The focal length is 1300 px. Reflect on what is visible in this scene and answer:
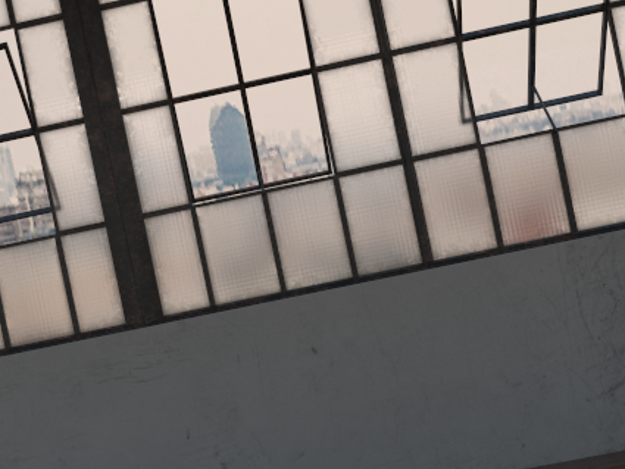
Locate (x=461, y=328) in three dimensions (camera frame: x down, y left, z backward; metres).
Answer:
(0.39, -0.61, -5.49)

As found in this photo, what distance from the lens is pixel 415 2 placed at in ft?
18.4

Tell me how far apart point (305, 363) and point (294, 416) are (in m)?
0.23

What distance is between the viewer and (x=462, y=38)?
5589 millimetres

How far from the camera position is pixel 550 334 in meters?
5.50

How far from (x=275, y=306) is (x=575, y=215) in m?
1.30

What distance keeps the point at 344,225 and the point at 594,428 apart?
1.32 meters

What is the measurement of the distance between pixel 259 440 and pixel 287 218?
0.94m

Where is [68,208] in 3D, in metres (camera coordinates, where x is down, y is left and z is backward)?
(-0.12, 1.04, -5.50)

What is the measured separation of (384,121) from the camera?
5574 millimetres

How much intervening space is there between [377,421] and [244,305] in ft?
2.40

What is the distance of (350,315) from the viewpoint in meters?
5.46

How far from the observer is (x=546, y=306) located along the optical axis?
5504 mm

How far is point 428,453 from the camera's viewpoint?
5463 millimetres

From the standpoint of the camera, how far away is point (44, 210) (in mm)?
5798

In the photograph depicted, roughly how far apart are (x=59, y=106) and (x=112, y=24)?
0.41 metres

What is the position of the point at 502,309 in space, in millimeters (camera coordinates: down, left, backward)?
(313, -774, -5496)

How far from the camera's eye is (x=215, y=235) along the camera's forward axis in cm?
552
